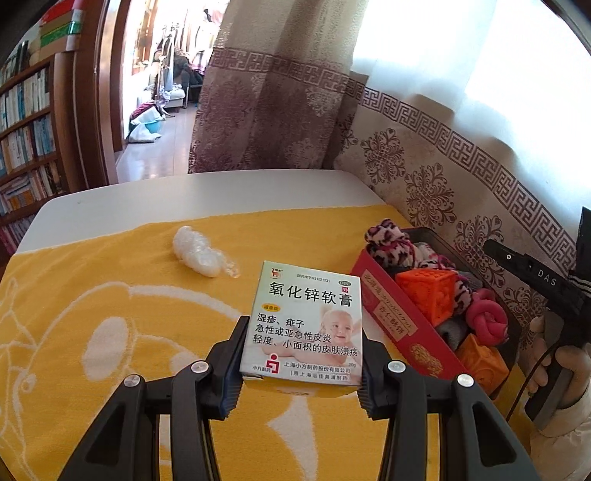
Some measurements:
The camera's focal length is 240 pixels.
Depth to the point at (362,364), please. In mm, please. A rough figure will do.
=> 78
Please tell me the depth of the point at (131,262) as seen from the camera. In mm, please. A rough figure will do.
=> 248
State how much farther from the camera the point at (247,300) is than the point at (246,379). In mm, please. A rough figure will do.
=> 177
